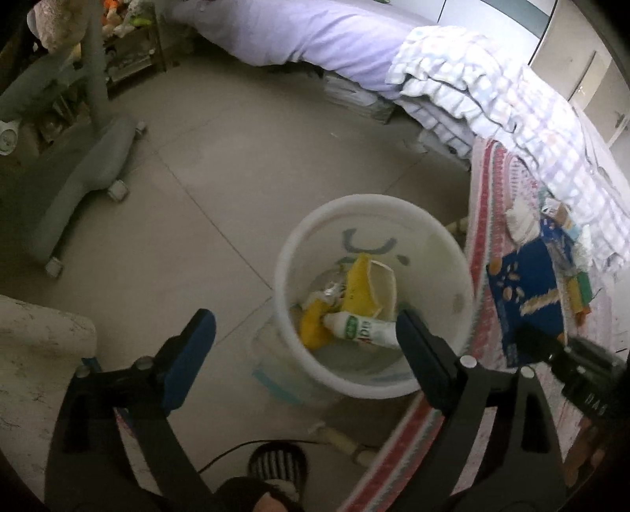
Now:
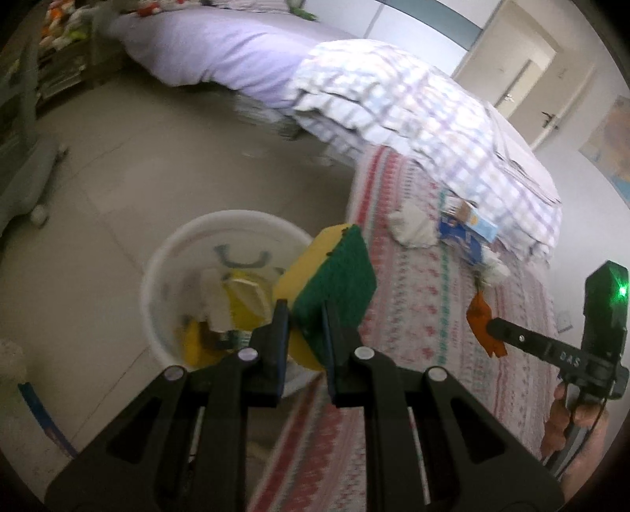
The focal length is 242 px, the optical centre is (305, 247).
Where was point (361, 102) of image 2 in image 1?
[469, 93]
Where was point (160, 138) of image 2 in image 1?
[249, 116]
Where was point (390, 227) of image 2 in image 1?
[506, 224]
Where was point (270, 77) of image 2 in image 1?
[367, 60]
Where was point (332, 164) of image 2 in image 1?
[426, 150]
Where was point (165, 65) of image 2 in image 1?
[245, 45]
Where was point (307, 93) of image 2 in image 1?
[414, 78]
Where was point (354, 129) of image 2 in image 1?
[462, 119]
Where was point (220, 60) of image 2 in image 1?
[310, 41]
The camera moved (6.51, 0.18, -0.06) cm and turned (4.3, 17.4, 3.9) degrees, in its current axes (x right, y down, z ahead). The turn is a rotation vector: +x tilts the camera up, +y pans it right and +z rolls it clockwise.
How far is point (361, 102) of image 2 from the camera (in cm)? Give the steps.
Same point in image 1: (469, 93)
Lens distortion: too large to triangulate
Depth by eye ~ 37.0 cm
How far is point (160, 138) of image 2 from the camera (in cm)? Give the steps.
Same point in image 1: (249, 116)
Lens distortion: too large to triangulate
Depth by eye ~ 64.9 cm
